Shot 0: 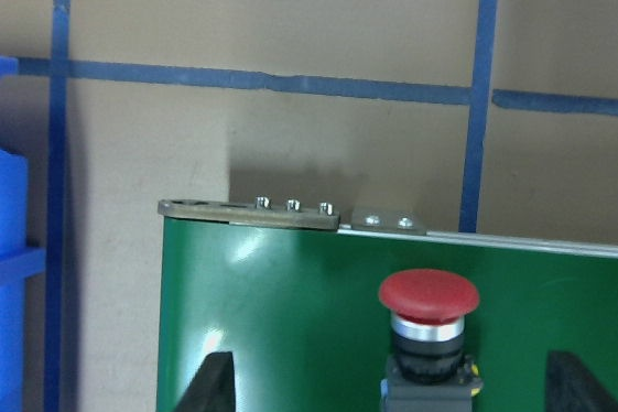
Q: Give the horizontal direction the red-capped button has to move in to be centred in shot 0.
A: Left.
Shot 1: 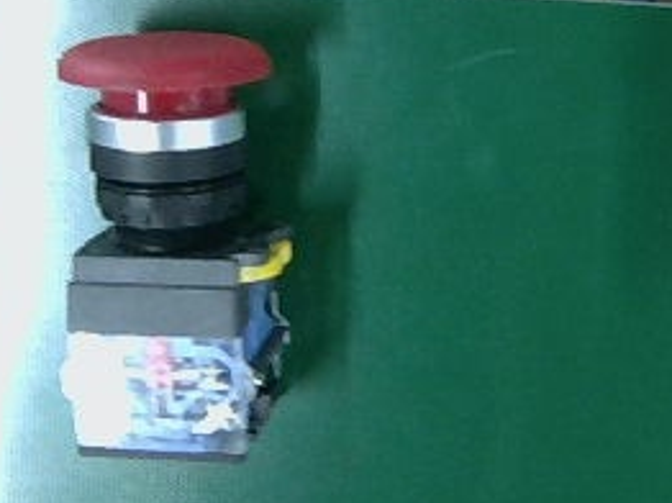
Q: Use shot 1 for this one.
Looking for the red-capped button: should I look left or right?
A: Left.
